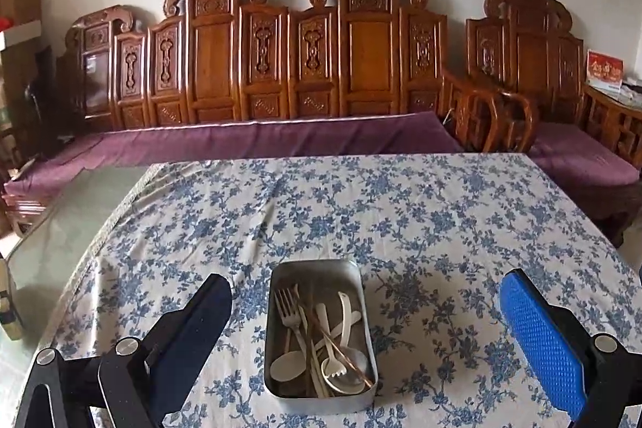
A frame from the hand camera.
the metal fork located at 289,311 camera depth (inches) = 17
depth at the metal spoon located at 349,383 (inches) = 13
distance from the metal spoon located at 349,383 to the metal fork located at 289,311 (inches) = 6
